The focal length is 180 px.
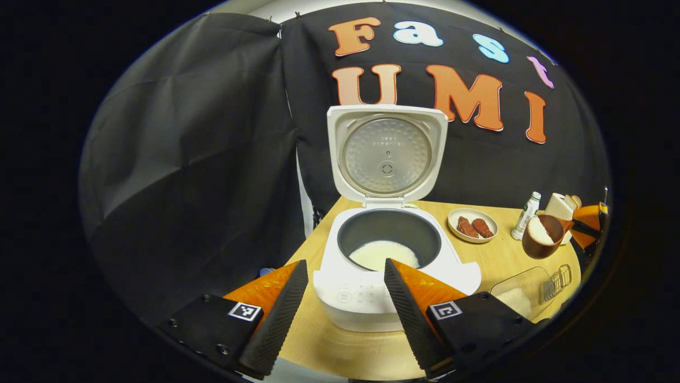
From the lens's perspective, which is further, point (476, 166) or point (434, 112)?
point (476, 166)

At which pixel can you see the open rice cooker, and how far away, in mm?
[373,292], 167 mm

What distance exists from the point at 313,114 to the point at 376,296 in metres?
0.954

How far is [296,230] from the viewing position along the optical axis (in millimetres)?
1185

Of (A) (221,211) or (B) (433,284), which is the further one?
(A) (221,211)

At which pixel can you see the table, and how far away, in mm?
[487, 256], 362 mm

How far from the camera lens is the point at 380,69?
603 mm

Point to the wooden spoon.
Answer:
(541, 235)

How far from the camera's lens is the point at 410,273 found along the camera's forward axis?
0.367 feet

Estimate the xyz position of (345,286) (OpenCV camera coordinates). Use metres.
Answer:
(0.005, 0.125, 0.179)

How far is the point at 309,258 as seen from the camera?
0.485 metres

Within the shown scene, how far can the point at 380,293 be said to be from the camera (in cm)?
16.5

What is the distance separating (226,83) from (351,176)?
63.2 centimetres

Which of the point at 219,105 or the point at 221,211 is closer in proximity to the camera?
the point at 219,105

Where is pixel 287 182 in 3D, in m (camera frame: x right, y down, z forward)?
(-0.307, -0.057, 1.001)

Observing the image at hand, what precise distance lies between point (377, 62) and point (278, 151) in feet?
2.319

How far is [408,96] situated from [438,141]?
46.4 centimetres

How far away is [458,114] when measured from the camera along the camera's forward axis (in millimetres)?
532

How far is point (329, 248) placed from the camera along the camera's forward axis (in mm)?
313

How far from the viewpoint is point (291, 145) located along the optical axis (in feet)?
3.188
